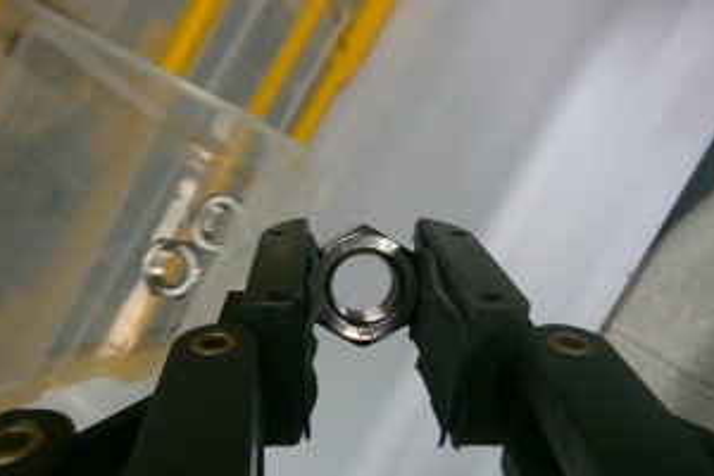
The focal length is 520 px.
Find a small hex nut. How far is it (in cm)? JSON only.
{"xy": [360, 327], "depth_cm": 10.5}
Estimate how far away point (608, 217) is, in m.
0.38
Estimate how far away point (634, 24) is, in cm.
38.2
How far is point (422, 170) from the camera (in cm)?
39.9
